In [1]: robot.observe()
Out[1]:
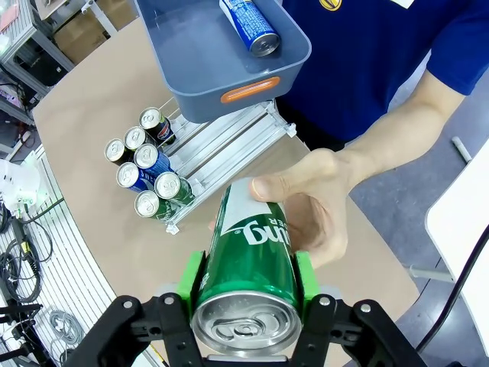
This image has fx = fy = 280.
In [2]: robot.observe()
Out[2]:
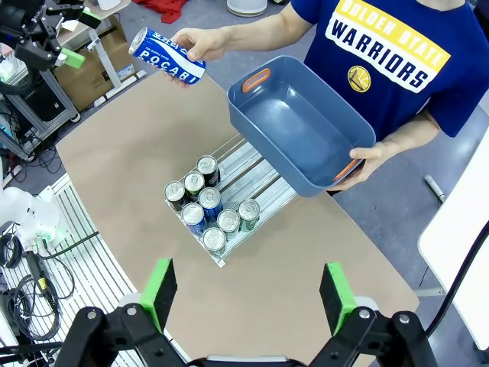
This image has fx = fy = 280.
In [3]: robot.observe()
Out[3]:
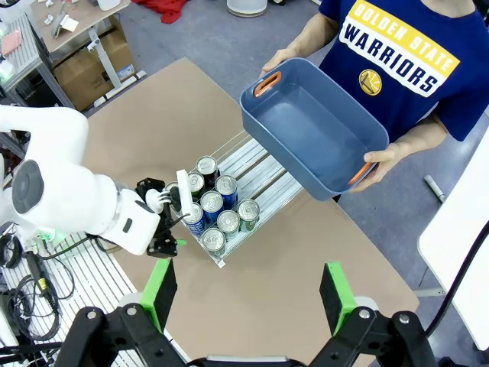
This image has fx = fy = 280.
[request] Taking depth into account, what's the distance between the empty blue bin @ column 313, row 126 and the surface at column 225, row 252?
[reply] 39.0 cm
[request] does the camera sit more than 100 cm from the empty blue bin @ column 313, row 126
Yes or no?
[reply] no
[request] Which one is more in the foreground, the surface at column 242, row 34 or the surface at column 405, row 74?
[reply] the surface at column 405, row 74
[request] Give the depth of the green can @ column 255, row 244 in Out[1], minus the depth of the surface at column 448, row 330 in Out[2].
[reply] -130.2 cm
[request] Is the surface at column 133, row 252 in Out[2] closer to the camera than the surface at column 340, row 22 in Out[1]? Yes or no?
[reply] no
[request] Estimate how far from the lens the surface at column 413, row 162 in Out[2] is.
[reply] 183.3 cm
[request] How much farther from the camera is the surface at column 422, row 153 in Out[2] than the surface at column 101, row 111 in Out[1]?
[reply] 115.1 cm
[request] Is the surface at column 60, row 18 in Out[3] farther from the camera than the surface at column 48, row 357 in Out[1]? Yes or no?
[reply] yes
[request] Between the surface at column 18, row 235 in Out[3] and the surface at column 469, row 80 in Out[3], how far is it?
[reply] 143.5 cm
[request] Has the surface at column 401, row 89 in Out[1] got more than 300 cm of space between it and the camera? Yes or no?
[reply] no
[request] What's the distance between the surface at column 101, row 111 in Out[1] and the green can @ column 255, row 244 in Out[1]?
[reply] 76.9 cm
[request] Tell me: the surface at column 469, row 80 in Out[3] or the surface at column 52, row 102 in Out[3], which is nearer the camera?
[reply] the surface at column 469, row 80 in Out[3]
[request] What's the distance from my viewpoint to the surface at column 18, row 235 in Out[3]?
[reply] 78.9 cm
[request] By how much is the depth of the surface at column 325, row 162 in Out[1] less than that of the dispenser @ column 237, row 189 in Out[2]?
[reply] 56.9 cm
